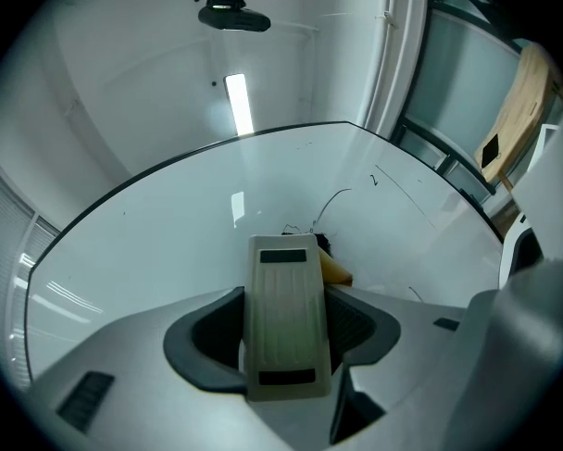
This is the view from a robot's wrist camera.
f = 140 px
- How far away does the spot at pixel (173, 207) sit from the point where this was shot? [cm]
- I'd estimate 15.9 centimetres.
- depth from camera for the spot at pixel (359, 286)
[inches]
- I'd estimate 4.8 inches.
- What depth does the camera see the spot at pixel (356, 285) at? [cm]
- Roughly 12.2 centimetres from the viewpoint.
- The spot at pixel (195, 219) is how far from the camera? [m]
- That's 0.152 metres.
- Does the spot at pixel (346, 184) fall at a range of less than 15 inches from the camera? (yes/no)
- Yes.
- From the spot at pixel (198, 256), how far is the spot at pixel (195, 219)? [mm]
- I get 50 millimetres.
